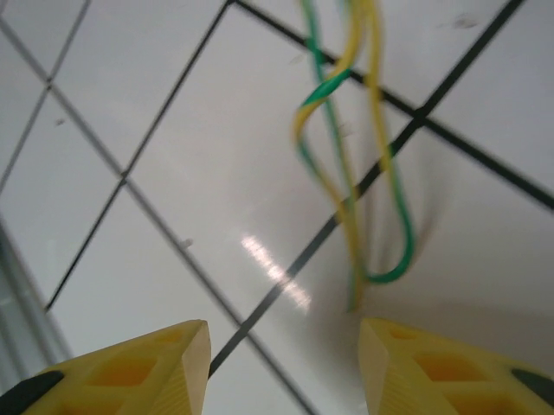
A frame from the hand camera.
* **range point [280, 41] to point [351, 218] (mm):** 75
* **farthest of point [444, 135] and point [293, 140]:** point [293, 140]
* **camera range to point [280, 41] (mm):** 134
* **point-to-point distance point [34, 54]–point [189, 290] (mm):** 201
